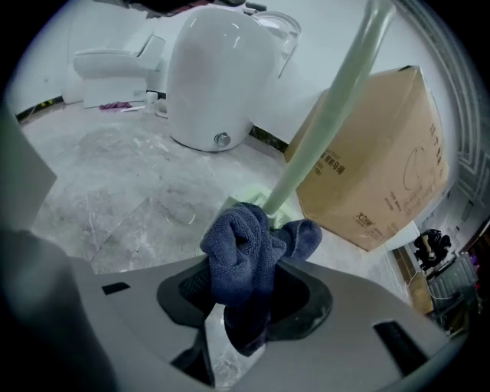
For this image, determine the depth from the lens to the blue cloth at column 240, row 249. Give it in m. 0.09 metres
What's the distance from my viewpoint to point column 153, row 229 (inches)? 6 inches
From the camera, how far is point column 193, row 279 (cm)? 6 centimetres
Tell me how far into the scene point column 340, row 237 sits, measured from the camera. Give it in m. 0.39 metres
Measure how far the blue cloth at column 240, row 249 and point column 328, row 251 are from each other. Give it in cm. 37 centimetres
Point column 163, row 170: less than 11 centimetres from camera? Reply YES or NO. NO
